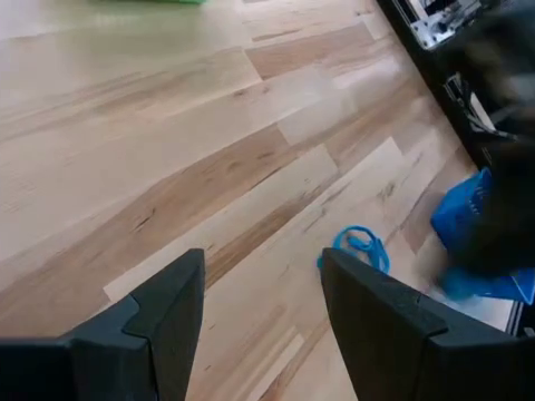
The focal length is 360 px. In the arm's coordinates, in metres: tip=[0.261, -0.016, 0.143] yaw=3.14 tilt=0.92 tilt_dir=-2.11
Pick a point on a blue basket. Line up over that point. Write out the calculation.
Blue basket: at (457, 212)
Spot straight below the gripper: (116, 313)
Offset right in the image ≈ 0.394 m
Offset up in the image ≈ 0.139 m
Image right, in the arm's axes = (cos(yaw), sin(yaw)) = (cos(3.14), sin(3.14)) = (-1.000, 0.002)
Image up, in the arm's axes = (-sin(yaw), cos(yaw)) = (-0.002, -1.000)
Move = offset right · image right + offset up · image up = 0.394 · (-1.000, 0.002) + 0.139 · (-0.002, -1.000) = (-0.394, -0.138) m
Target = tip + move = (0.261, -0.016) + (-0.394, -0.138) = (-0.133, -0.154) m
Length of the move = √((-0.394)² + (-0.138)²) = 0.417 m
Lined up before moving (within 0.02 m)? 0.417 ≥ 0.02, so no
